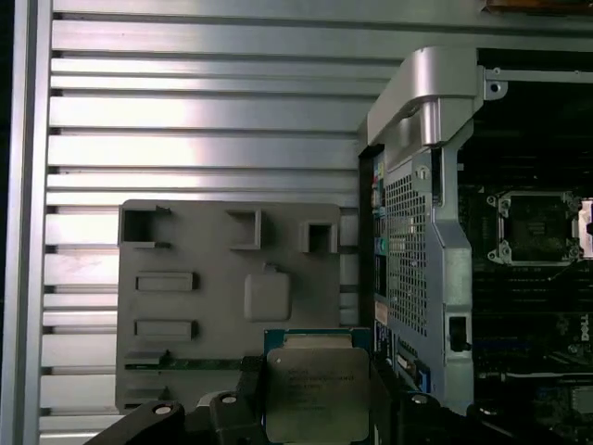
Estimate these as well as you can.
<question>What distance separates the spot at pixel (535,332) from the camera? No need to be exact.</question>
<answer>The depth is 0.36 m.</answer>
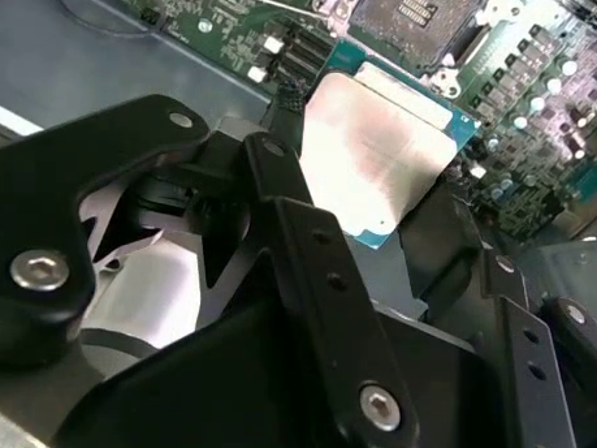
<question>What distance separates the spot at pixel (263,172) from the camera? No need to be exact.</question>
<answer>The depth is 0.10 m.</answer>
